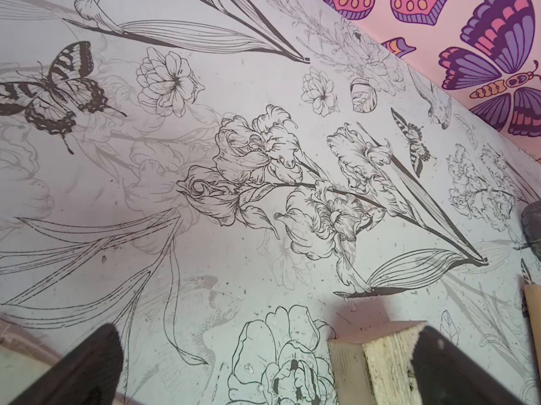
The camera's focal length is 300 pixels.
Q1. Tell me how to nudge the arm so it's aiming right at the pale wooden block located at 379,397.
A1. right 7 cm and down 13 cm

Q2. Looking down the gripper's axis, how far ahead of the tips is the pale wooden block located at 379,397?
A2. approximately 5 cm

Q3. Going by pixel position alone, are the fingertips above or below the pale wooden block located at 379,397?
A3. above

